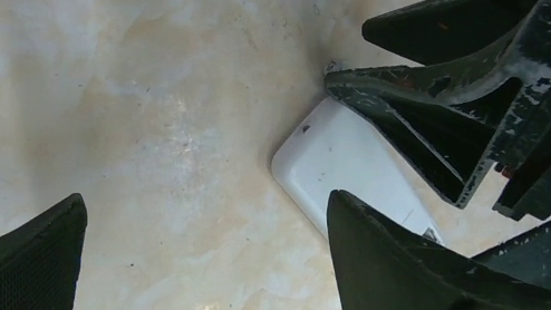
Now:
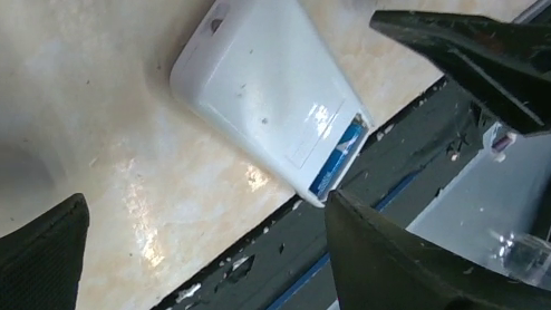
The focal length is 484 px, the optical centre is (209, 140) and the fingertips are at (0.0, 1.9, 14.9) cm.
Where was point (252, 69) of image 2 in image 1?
[330, 163]
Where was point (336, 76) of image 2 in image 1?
[408, 193]
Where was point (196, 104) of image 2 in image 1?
[287, 182]
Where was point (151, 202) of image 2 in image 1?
[252, 265]
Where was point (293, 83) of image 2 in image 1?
[367, 185]
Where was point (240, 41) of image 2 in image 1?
[322, 141]
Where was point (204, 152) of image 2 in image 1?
[298, 236]
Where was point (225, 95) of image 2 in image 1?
[309, 178]
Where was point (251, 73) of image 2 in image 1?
[329, 165]
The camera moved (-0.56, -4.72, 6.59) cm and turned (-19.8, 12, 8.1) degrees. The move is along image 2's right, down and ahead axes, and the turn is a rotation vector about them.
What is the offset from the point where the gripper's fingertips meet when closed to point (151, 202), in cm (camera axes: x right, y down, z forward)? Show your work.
Same point in image 1: (252, 265)
Lens distortion: small
With the camera's turn undone = (252, 265) rotated by (19.8, -12, -8.1) degrees = (155, 95)
Disparity in y = 95 − 202 = -107 px
Pixels from centre = 95 − 140 = -45 px
Depth = (focal length × move down − pixels from centre × move ahead) / disparity = (484 × (-4.72) − (-45) × 6.59) / (-107) = (-2284.48 − (-296.55)) / (-107) = -1987.93 / (-107) = 18.6 cm
Right of the camera = (x − centre x) × depth / focal length = (151 − 209) × 18.6 / 484 = -2.2 cm
Down from the camera = (y − centre y) × depth / focal length = (202 − 140) × 18.6 / 484 = 2.4 cm
Offset = (right, down, depth) − fingertips = (-2.2, 2.4, 18.6) − (0.0, 1.9, 14.9) = (-2.2, 0.5, 3.7) cm
If I closed now, would that point be between the fingertips? no
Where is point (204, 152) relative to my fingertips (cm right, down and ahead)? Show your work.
Same point in image 1: (298, 236)
Lens distortion: small
With the camera's turn undone = (298, 236) rotated by (19.8, -12, -8.1) degrees = (195, 61)
Disparity in y = 61 − 152 = -91 px
Pixels from centre = 61 − 140 = -79 px
Depth = (focal length × move down − pixels from centre × move ahead) / disparity = (484 × (-4.72) − (-79) × 6.59) / (-91) = (-2284.48 − (-520.61)) / (-91) = -1763.87 / (-91) = 19.4 cm
Right of the camera = (x − centre x) × depth / focal length = (204 − 209) × 19.4 / 484 = -0.2 cm
Down from the camera = (y − centre y) × depth / focal length = (152 − 140) × 19.4 / 484 = 0.5 cm
Offset = (right, down, depth) − fingertips = (-0.2, 0.5, 19.4) − (0.0, 1.9, 14.9) = (-0.2, -1.4, 4.5) cm
If I closed now, would that point be between the fingertips? no
